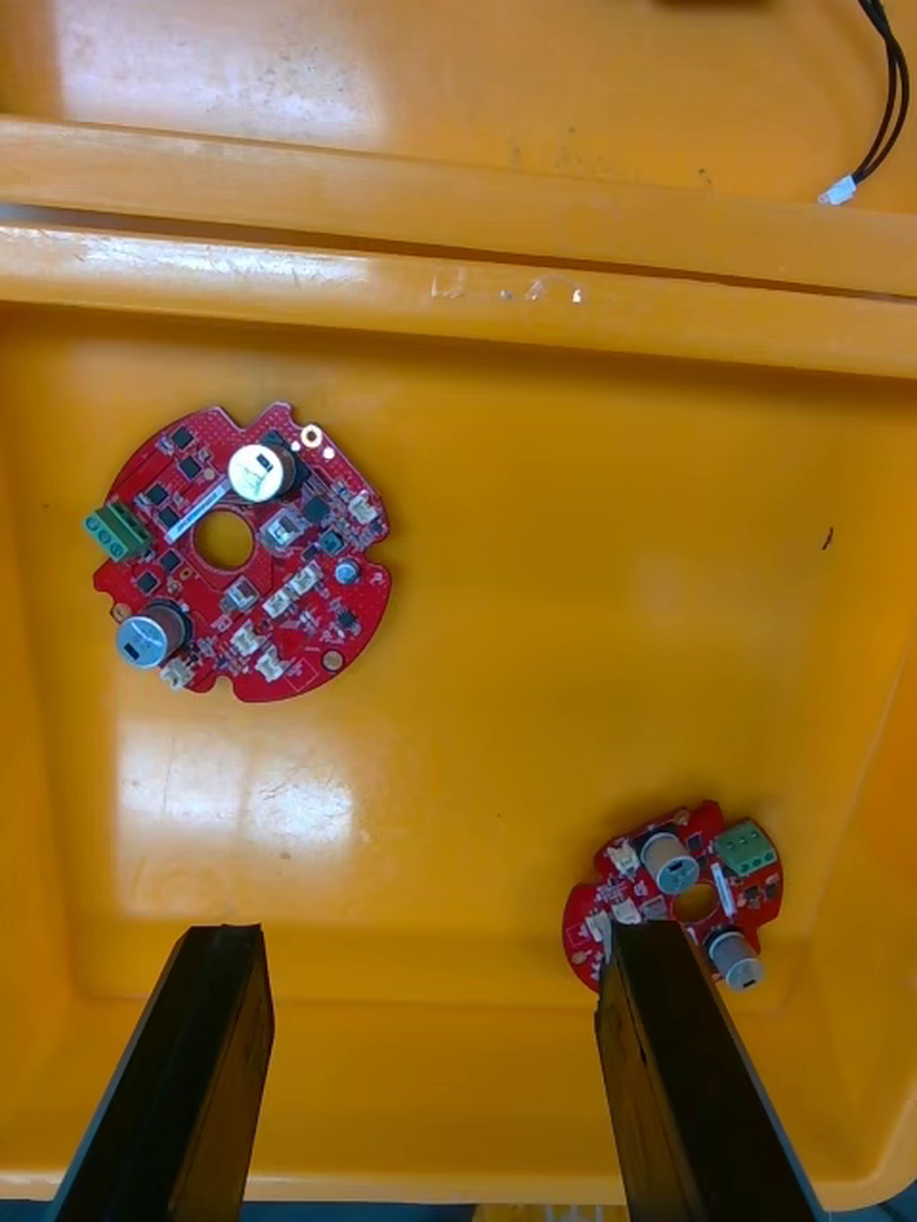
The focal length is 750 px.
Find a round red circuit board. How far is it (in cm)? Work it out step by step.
Location: (306, 592)
Endpoints: (150, 441), (340, 670)
Size in pixels = sqrt((340 - 150)**2 + (670 - 441)**2) = 298 px
Physical size ~ 9.1 cm
Depth = focal length * physical size / size in pixels = 750 * 9.1 / 298 = 22.9 cm
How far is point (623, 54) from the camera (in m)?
0.20
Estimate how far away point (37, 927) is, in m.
0.27
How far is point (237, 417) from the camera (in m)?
0.23
